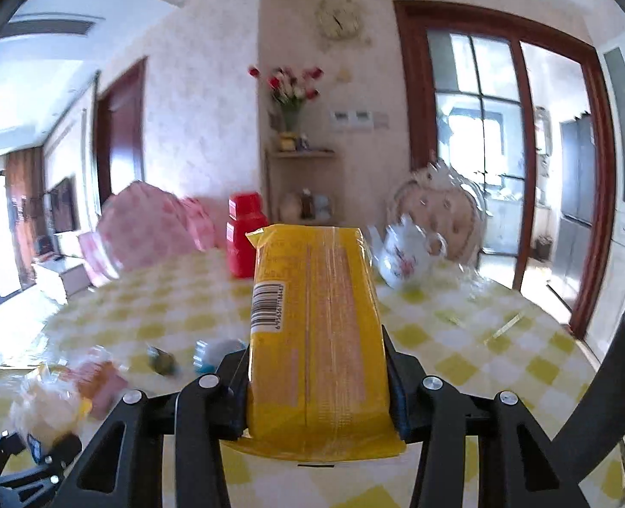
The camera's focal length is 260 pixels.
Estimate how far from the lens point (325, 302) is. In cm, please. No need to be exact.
Approx. 10 cm
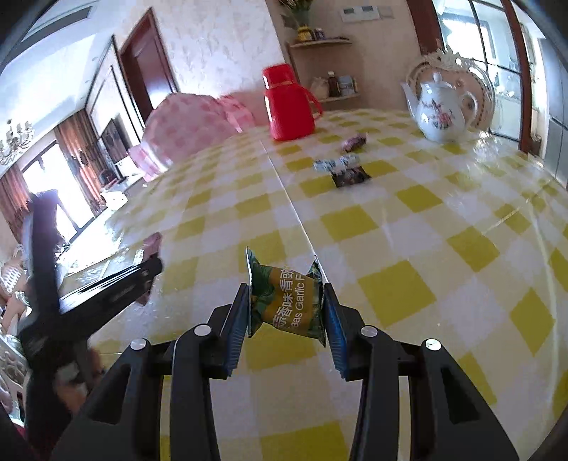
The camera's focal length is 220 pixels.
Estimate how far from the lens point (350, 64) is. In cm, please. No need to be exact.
Approx. 98 cm
